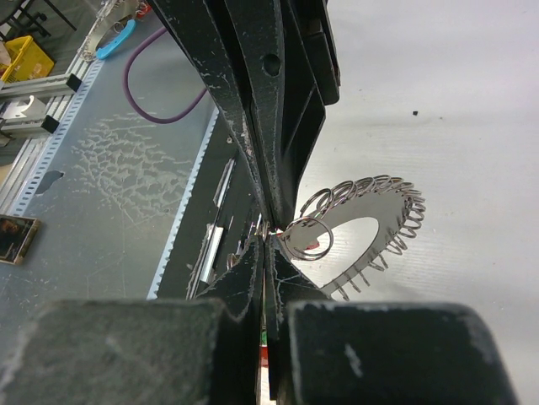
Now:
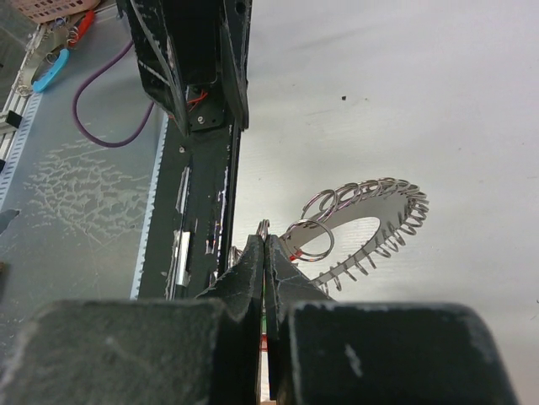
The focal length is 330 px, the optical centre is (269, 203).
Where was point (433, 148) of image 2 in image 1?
[513, 187]
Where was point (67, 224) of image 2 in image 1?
[105, 195]
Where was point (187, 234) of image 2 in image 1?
[220, 229]
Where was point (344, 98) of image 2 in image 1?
[415, 113]
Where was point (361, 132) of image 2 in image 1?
[429, 155]
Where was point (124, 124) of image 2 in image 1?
[176, 104]
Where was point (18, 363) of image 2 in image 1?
on the gripper
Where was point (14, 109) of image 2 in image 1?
[76, 73]
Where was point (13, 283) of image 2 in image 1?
[45, 244]
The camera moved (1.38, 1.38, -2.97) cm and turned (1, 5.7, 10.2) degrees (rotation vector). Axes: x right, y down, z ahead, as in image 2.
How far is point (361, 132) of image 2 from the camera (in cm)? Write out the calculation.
In image 1: (429, 155)
Lens distortion: small
Without the rotation = (429, 155) rotated by (-1, -5.7, -10.2) degrees = (380, 139)
Disparity in x = 380 - 361 = 19 px
Pixels from centre = 380 - 269 = 111 px
Depth = (focal length · move right - pixels from centre · move ahead) / disparity = (330 · 1.38 - 111 · (-2.97)) / 19 = (455.4 - (-329.67)) / 19 = 785.07 / 19 = 41.3 cm
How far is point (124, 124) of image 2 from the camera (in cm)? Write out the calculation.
In image 1: (176, 104)
Lens distortion: small
Without the rotation = (176, 104) rotated by (-1, -5.7, -10.2) degrees = (124, 128)
Disparity in y = 128 - 124 = 4 px, too small to triangulate
Estimated depth ≈ 56.4 cm
